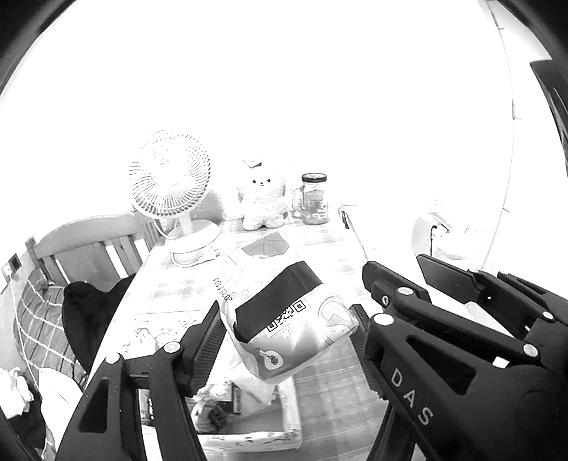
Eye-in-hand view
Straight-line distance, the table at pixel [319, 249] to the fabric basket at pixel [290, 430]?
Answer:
Around 425 millimeters, point to point.
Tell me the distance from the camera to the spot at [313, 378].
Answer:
252 millimeters from the camera.
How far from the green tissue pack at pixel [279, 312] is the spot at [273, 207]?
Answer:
Around 520 millimeters.
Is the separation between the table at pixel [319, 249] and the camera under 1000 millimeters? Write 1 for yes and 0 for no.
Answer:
1
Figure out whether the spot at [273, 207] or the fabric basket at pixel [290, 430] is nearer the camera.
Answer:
The fabric basket at pixel [290, 430] is nearer.
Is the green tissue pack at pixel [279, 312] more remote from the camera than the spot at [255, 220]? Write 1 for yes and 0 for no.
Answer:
0
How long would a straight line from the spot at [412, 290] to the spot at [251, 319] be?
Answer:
Somewhere around 76 millimeters.
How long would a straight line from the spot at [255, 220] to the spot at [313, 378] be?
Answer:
~445 millimeters
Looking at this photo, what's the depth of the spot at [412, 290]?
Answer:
86 millimeters or so.
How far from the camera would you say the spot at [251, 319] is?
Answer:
97 millimeters or so.
